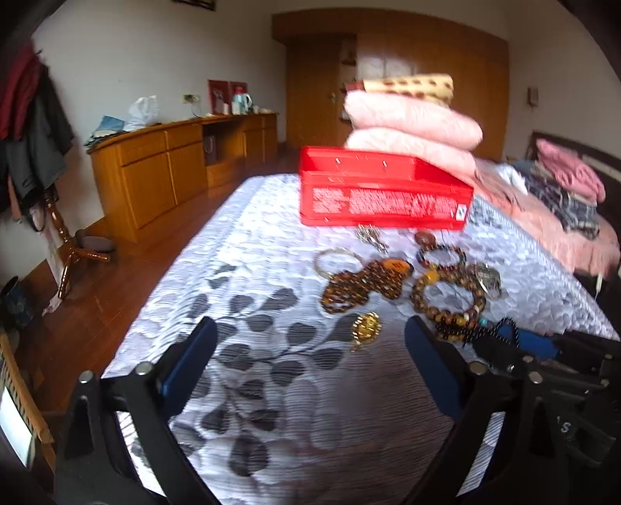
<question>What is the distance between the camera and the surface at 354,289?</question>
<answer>Measured from the camera, the surface at 354,289 is 19.3 cm away.</answer>
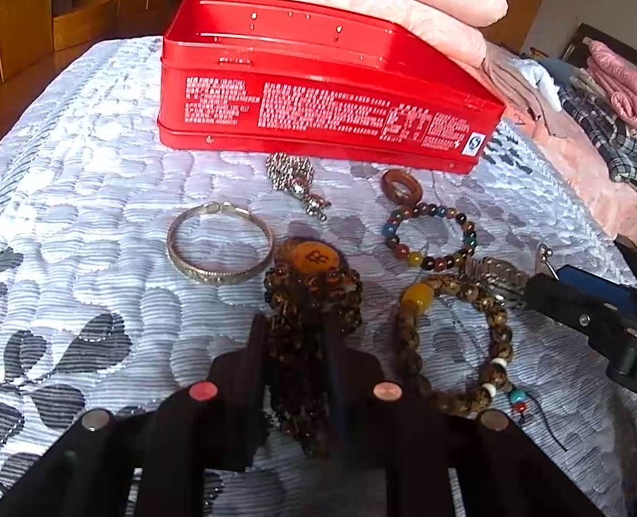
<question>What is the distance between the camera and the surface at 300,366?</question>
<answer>Measured from the camera, the surface at 300,366 is 11.2 cm away.</answer>
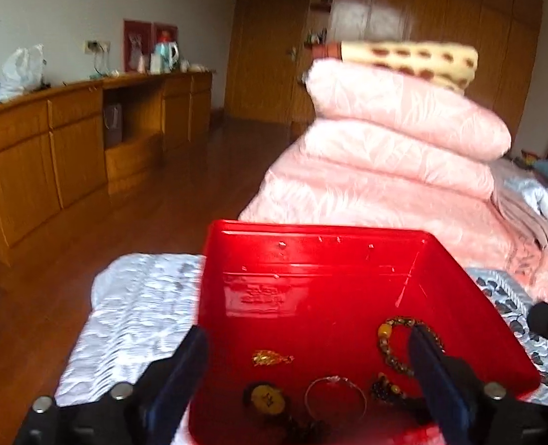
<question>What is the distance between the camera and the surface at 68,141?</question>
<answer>Measured from the camera, the surface at 68,141 is 125.0 cm away.</answer>
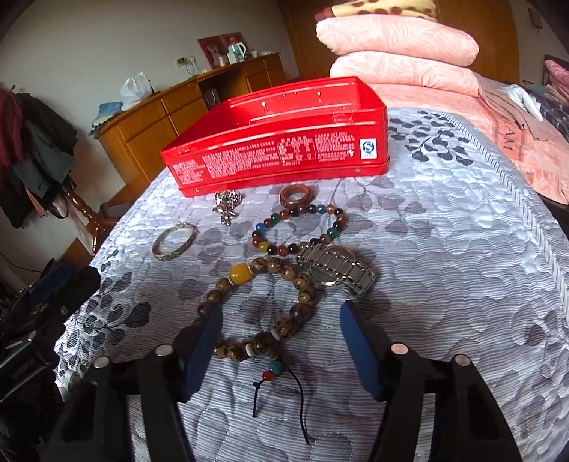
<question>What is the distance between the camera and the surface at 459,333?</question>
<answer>Measured from the camera, the surface at 459,333 is 9.3 cm away.</answer>
